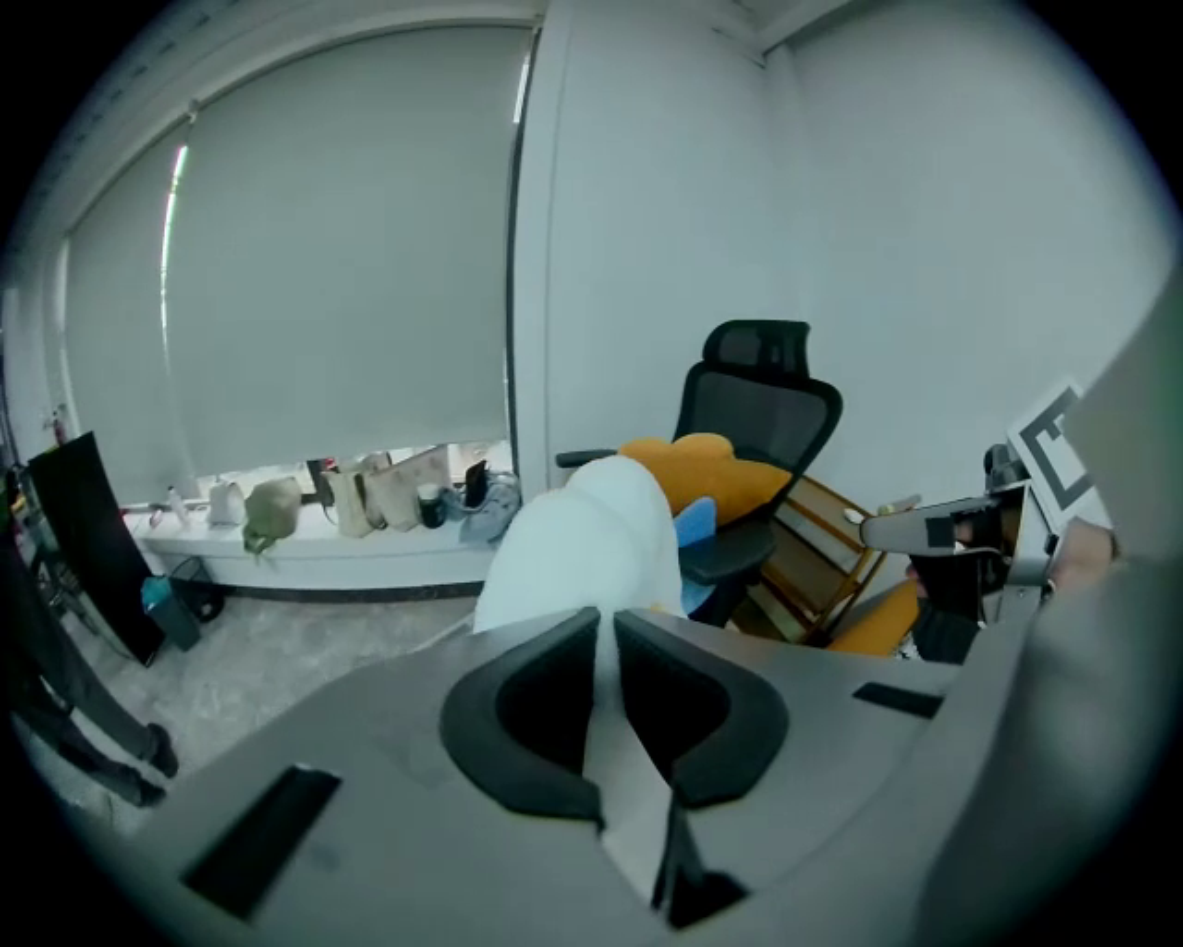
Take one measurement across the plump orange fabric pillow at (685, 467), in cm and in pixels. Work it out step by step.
Physical span ≈ 27.4 cm
Edge pixels: (636, 440), (757, 508)
Span in pixels = √((757 - 636)² + (508 - 440)²) = 139 px
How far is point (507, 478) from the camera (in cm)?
104.6
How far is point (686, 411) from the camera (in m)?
0.911
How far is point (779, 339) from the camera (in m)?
0.601
